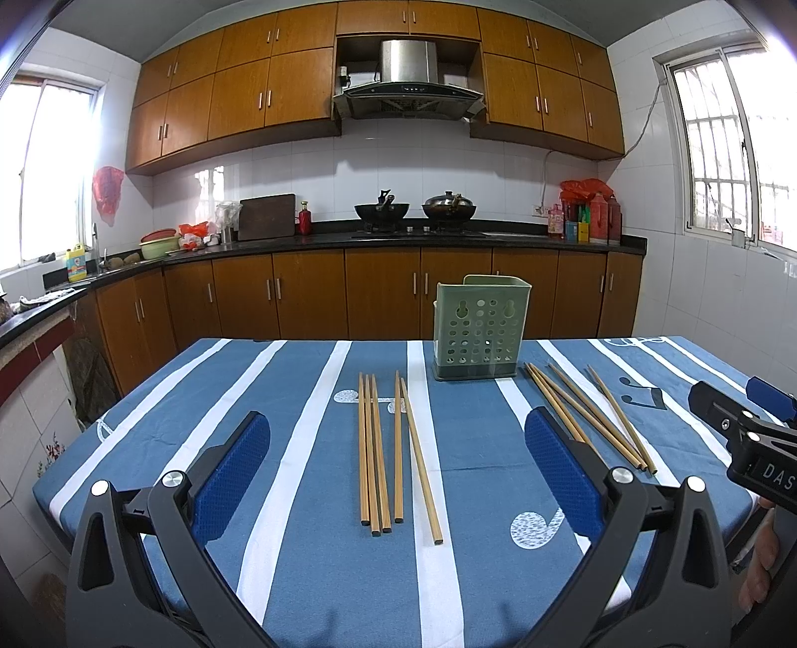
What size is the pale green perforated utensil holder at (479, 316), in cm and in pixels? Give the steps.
Real size ≈ 15.4 cm
Edge pixels: (480, 378), (483, 275)
Size in the image = √((483 - 480)² + (378 - 275)²) = 103 px
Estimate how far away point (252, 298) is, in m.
1.50
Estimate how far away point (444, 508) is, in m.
0.22
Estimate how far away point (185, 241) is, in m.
1.71
